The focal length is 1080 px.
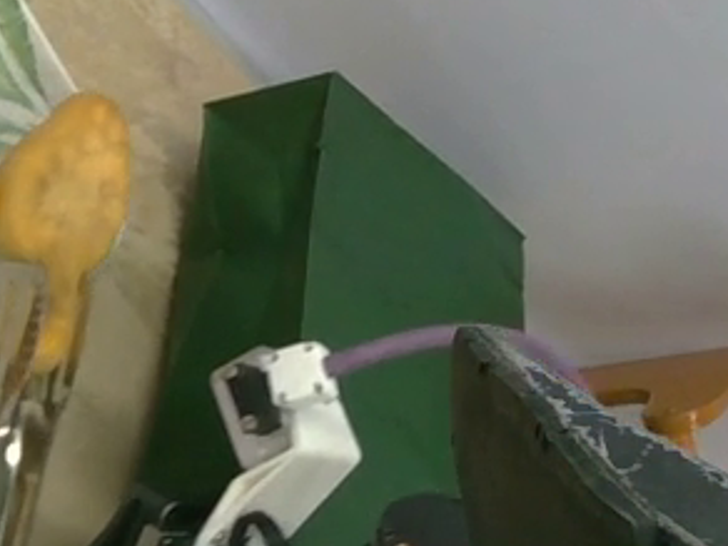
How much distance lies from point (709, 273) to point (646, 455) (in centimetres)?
63.8

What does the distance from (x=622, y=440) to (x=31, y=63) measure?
47.2 cm

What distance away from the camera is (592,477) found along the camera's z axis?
0.096 metres

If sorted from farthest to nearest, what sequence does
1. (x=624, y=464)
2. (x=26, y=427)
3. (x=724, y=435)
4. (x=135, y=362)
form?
(x=724, y=435), (x=135, y=362), (x=26, y=427), (x=624, y=464)

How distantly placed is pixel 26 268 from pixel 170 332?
0.453ft

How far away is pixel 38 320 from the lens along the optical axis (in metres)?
0.434

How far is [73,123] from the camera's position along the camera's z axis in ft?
1.485

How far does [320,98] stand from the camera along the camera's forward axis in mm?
517

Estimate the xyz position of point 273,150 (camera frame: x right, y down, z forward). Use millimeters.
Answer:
(-46, -60, 522)

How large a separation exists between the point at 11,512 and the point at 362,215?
0.214 m

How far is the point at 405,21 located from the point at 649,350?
32.2cm

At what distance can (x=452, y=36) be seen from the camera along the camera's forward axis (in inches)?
24.30

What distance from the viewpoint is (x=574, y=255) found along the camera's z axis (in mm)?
740

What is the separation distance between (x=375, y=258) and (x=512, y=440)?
0.417 m

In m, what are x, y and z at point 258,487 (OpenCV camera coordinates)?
(-0.037, 0.071, 0.366)

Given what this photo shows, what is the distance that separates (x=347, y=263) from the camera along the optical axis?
1.683 feet

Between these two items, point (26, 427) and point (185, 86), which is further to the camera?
point (185, 86)

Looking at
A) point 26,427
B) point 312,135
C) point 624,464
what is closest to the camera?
point 624,464

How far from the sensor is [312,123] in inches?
20.25

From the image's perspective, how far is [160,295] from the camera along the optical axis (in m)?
0.569

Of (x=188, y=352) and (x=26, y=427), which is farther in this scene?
(x=188, y=352)

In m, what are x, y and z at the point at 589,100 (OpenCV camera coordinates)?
(0.128, -0.100, 0.624)
